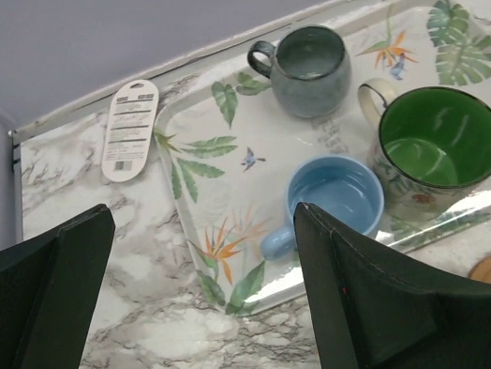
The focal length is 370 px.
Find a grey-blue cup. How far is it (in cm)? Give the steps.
Location: (307, 70)
Endpoints: (290, 33), (315, 116)
Apparent size = √((315 − 290)² + (116 − 33)²) = 87 px
Physical size ≈ 10.3 cm
Depth = focal length × physical size / apparent size = 370 × 10.3 / 87 = 43.8 cm
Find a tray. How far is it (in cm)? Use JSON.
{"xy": [230, 146], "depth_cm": 49.4}
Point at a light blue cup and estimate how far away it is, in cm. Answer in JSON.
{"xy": [336, 183], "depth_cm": 42.5}
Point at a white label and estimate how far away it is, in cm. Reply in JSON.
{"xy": [133, 109], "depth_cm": 54.5}
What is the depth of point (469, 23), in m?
0.473
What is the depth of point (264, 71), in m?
0.484
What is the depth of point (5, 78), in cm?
53.8
